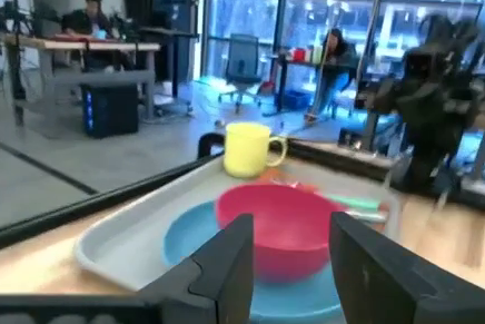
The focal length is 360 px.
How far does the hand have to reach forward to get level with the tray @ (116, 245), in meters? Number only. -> 0.297
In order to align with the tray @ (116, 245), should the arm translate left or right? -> left
